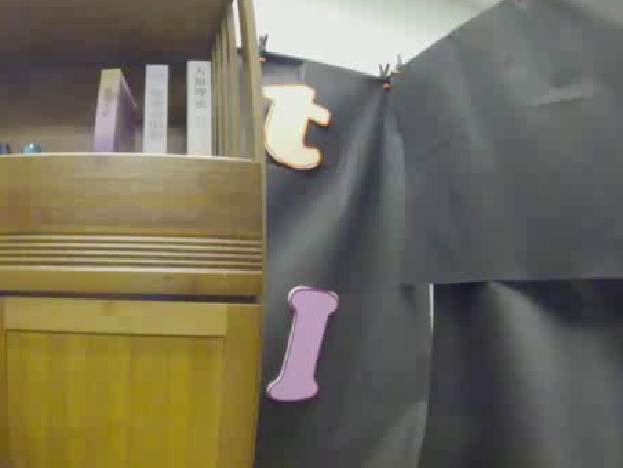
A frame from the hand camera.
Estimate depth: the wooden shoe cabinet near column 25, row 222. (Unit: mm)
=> Somewhere near 327 millimetres.
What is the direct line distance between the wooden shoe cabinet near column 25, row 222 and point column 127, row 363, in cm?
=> Roughly 17.2 centimetres.
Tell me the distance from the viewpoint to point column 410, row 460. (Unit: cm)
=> The depth is 101.1 centimetres.
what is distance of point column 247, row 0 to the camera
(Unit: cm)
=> 48.6 centimetres, roughly.
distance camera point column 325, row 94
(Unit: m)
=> Roughly 1.137 metres.
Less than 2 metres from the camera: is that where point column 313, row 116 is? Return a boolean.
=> true
